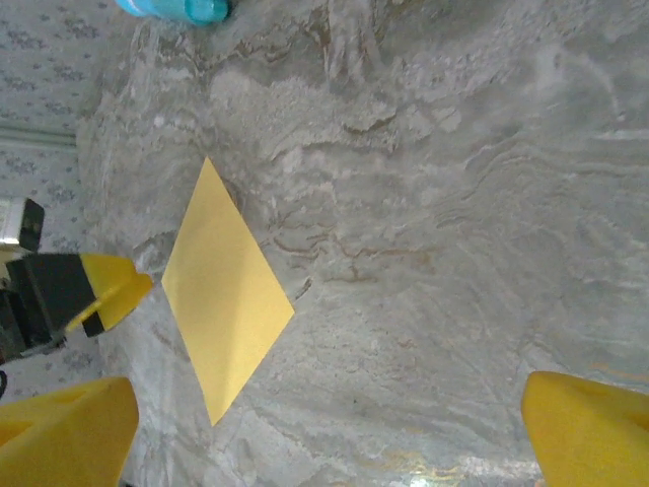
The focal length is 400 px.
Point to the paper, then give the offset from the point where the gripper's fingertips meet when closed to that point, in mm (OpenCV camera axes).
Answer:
[223,304], offset (-97, 22, 278)

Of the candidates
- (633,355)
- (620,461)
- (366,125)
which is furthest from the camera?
(366,125)

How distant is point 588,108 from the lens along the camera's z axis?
0.489ft

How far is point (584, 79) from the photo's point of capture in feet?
0.492

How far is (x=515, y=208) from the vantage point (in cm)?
17.1

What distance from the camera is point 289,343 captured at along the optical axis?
0.296 metres

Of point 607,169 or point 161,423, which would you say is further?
point 161,423

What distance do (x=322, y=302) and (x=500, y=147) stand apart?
5.78 inches

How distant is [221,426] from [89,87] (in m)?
0.668

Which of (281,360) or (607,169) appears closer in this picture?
(607,169)

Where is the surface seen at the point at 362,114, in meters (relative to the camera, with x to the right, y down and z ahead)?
(0.022, -0.077, 0.234)

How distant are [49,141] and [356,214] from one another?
33.50 inches

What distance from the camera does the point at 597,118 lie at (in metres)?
0.147

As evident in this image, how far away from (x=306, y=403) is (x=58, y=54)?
0.712m

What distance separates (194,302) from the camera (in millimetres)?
420

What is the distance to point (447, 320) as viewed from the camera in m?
0.198

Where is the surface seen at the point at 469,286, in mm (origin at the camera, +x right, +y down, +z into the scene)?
(68, 20, 188)

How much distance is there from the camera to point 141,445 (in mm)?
578
